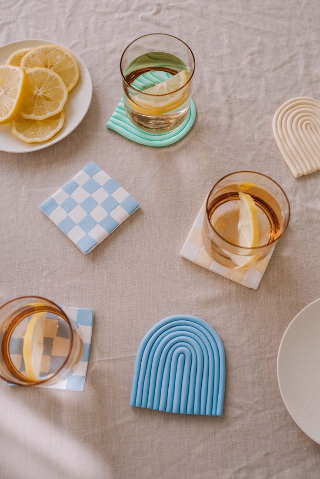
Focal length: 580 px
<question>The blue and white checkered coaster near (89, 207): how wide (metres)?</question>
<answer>0.087 m</answer>
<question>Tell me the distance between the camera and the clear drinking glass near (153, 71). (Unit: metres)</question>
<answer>0.648 m</answer>
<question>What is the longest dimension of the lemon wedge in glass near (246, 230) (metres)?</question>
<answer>0.072 m</answer>
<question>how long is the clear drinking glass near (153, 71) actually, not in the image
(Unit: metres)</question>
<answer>0.107 m</answer>
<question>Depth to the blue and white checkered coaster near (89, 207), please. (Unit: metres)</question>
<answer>0.626 m</answer>
